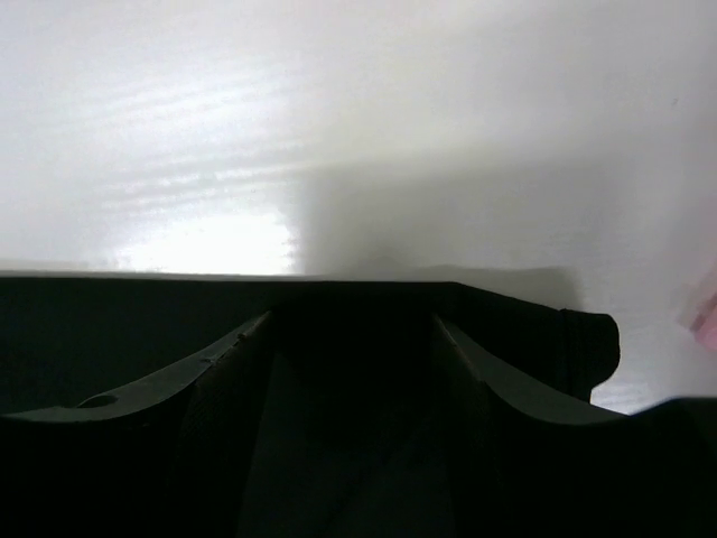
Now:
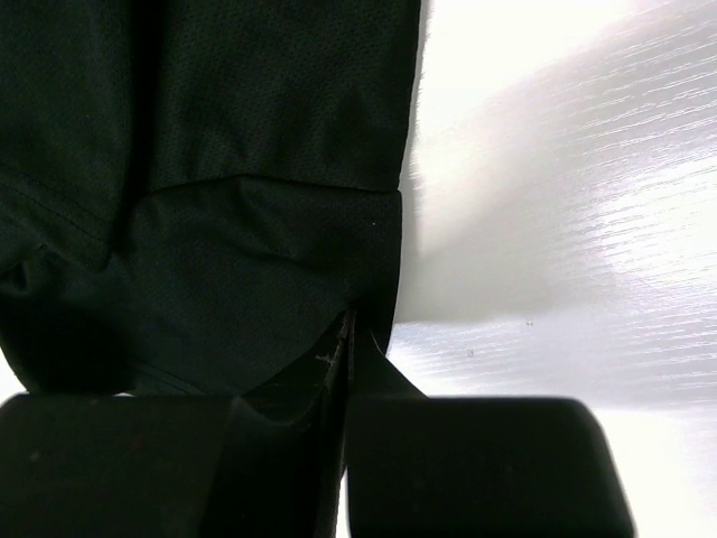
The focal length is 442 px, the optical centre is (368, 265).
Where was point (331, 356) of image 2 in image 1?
on the gripper
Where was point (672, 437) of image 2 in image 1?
out of view
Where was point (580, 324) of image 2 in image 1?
out of view
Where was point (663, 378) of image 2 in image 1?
out of view
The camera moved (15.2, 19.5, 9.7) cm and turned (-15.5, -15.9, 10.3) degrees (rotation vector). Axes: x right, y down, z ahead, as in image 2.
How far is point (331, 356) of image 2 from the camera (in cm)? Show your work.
Match in image 1: it moves with the camera, so can't triangulate
Estimated depth ≈ 10.2 cm
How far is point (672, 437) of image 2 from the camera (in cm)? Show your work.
Match in image 1: out of view, so can't triangulate
Estimated depth ≈ 14.1 cm
